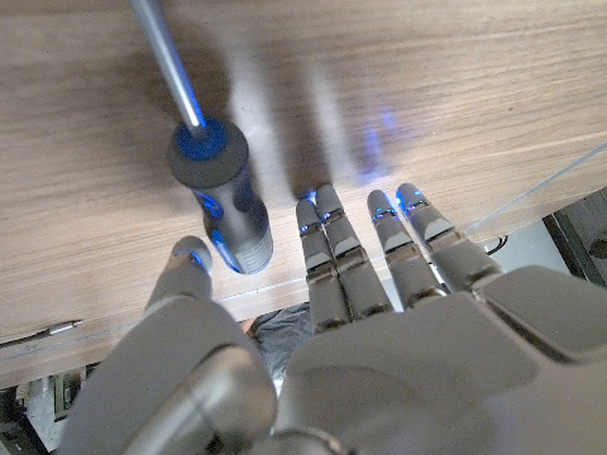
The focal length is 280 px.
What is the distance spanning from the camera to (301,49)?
0.098 metres

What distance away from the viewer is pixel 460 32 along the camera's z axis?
0.360 ft

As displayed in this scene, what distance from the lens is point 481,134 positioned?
183 mm

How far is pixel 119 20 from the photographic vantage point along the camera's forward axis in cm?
7.6

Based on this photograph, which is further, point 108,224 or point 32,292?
point 32,292

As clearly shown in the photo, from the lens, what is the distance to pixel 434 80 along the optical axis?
12.8 cm

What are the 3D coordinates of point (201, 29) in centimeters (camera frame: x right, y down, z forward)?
(-2.9, -5.2, 8.4)

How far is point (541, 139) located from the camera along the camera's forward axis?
217mm

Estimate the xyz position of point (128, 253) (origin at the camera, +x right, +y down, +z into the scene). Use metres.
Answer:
(-0.117, 0.016, 0.188)

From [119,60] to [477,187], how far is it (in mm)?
291

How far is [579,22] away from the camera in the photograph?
12.2 centimetres

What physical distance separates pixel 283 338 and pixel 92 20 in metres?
1.374

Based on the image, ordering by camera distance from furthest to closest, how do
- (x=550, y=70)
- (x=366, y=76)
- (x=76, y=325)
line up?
1. (x=76, y=325)
2. (x=550, y=70)
3. (x=366, y=76)

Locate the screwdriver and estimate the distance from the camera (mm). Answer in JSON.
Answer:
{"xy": [219, 183], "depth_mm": 97}

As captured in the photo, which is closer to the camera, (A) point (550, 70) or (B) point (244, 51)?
(B) point (244, 51)

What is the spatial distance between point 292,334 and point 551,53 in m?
1.336

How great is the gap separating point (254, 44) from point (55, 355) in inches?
19.52

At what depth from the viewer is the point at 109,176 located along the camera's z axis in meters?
0.123
